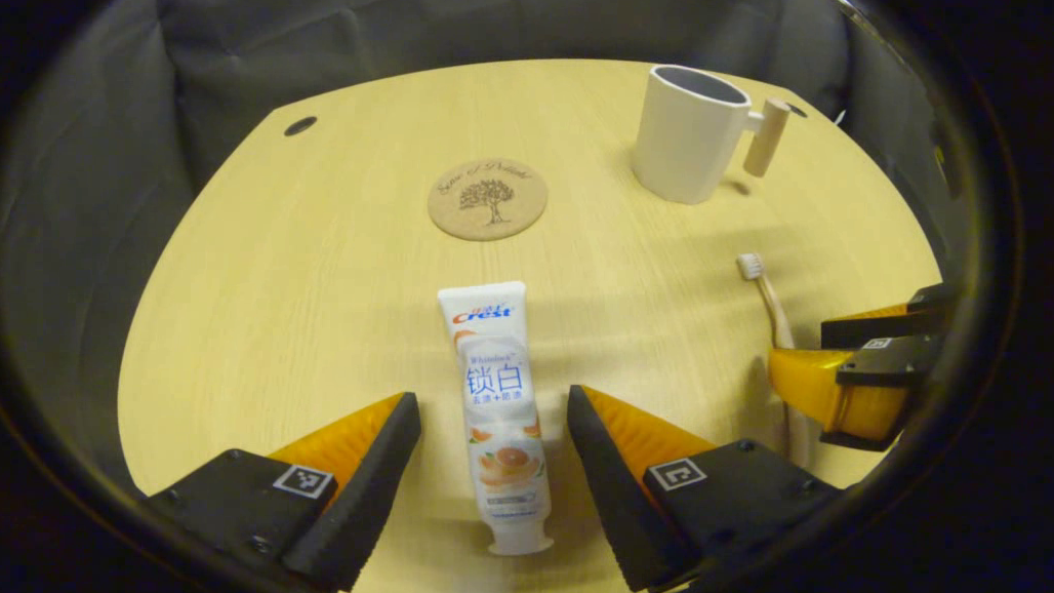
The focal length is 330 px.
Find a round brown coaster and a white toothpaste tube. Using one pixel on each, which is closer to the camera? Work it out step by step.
Round brown coaster: pixel (488, 195), depth ~ 24.4 cm
White toothpaste tube: pixel (483, 310), depth ~ 17.2 cm
Compare the depths: 17.2 < 24.4
Answer: white toothpaste tube
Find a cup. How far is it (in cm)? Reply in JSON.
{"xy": [697, 115], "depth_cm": 16.4}
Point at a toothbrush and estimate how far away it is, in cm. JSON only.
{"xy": [747, 262], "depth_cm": 17.7}
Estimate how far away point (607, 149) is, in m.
0.282
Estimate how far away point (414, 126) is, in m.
0.348
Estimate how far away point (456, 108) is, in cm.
37.0
